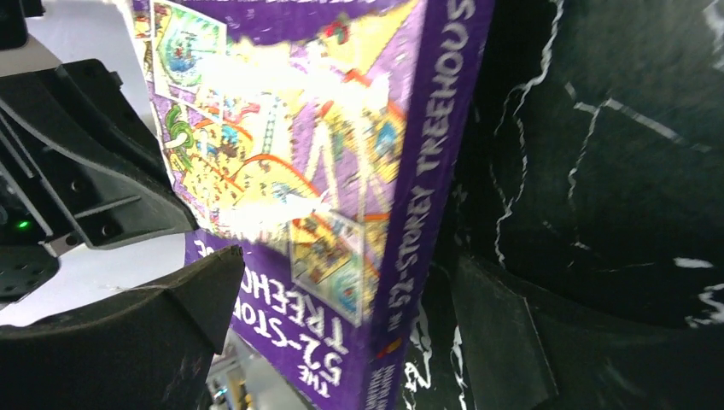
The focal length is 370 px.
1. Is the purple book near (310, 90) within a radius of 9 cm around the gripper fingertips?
Yes.
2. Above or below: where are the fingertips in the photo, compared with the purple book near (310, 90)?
Below.
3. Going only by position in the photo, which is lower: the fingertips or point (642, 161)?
The fingertips.
